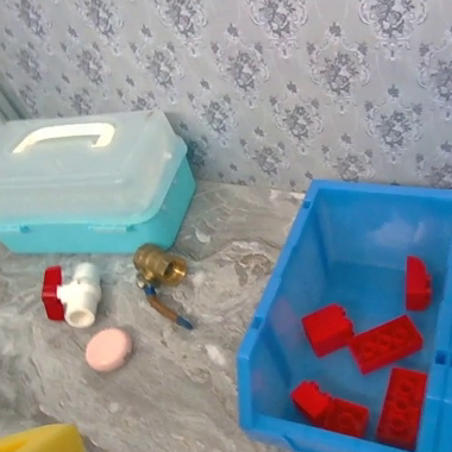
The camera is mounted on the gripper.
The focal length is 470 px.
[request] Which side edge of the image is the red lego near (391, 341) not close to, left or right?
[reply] left
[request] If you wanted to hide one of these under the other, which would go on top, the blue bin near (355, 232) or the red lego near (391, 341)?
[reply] the blue bin
